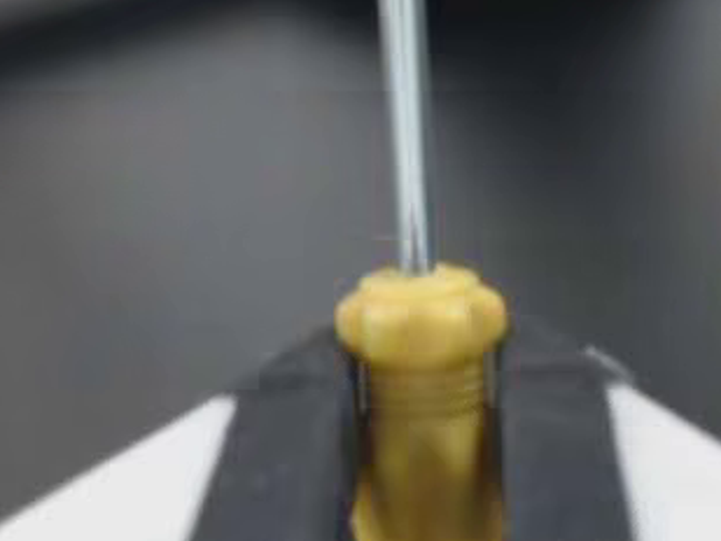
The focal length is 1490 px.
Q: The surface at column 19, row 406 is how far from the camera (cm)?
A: 44.3
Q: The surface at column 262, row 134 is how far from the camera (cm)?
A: 51.9
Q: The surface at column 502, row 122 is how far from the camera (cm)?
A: 48.5
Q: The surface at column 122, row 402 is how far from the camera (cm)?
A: 43.1
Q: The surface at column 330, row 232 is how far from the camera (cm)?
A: 46.7
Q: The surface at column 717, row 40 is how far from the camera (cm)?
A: 48.7
